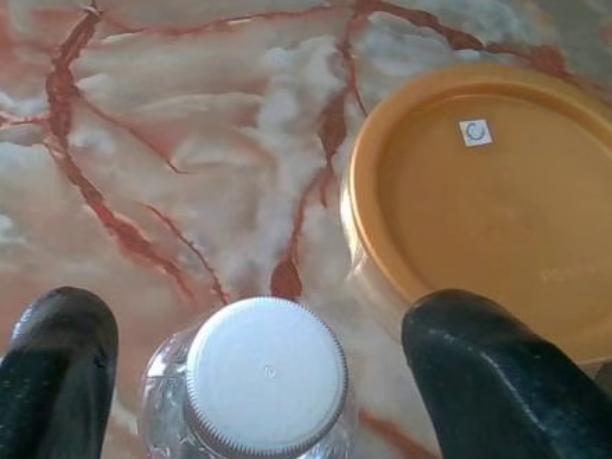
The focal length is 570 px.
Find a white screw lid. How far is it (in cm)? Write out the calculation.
Pixel: (266, 365)
Edge pixels: (187, 381), (347, 381)
Span in the image = 347 - 187 = 160 px
Physical span ~ 2.8 cm
Depth = focal length * physical span / span in the image = 570 * 2.8 / 160 = 10.0 cm
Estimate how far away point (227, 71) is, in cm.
30.7
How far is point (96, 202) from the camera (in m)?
0.271
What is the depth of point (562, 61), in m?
0.326
